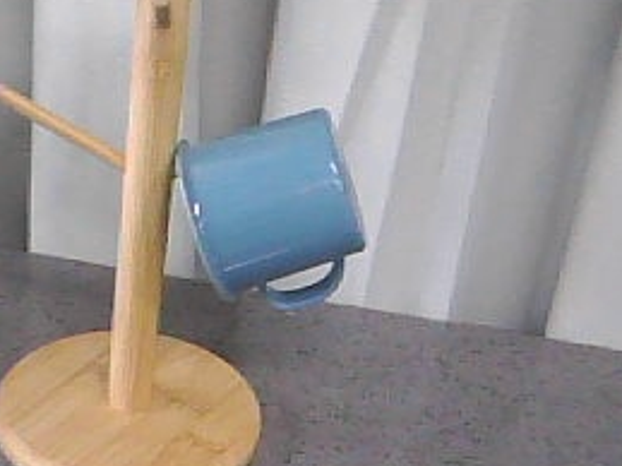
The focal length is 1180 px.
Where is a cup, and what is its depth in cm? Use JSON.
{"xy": [267, 188], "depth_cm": 49.1}
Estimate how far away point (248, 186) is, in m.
0.491
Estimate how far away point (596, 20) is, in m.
0.613
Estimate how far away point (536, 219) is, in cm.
68.1
